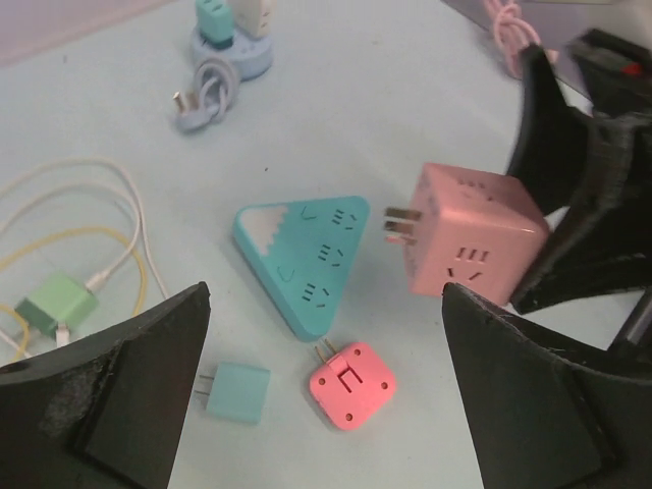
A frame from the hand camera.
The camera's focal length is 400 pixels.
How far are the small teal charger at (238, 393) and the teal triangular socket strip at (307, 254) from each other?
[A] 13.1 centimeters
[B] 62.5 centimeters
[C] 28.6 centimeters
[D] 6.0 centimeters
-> A
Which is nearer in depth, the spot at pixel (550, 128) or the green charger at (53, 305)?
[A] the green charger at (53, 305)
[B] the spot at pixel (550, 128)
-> B
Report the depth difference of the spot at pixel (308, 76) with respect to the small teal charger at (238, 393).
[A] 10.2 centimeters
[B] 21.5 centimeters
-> B
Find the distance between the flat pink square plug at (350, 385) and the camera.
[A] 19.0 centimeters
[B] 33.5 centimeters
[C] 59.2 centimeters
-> B
